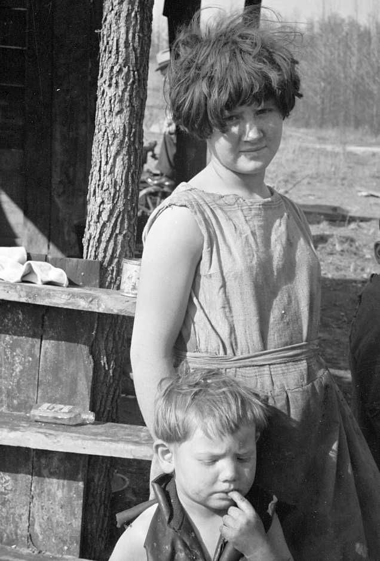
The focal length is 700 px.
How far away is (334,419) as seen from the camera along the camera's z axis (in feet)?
6.49

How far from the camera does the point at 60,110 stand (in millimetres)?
5242

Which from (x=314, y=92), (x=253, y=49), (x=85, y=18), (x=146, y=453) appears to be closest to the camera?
(x=253, y=49)

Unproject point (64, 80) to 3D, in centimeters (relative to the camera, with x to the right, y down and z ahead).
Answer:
(-92, -147, 519)

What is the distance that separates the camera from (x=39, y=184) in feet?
17.7

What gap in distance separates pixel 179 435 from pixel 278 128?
850 mm

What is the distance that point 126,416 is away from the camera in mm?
4973

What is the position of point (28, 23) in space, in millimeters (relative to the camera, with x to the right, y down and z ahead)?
(-1194, -1903, 5195)

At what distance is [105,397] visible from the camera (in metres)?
3.13

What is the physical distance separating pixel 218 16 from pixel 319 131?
20.5 metres

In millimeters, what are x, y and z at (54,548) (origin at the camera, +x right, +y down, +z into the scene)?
(-575, 1138, 2990)

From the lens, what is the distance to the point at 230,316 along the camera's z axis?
1.80 m

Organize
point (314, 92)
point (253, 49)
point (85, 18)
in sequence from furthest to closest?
point (314, 92) > point (85, 18) > point (253, 49)

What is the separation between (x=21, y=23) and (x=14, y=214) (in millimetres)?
1440

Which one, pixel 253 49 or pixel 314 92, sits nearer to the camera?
pixel 253 49

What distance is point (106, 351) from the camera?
10.1 feet

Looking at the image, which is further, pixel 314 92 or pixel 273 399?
pixel 314 92

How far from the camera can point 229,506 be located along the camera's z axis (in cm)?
180

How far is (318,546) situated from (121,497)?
2.09 meters

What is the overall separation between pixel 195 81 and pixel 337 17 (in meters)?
24.1

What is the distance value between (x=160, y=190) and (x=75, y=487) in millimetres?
8552

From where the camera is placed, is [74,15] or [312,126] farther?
[312,126]

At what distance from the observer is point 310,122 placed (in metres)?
22.2
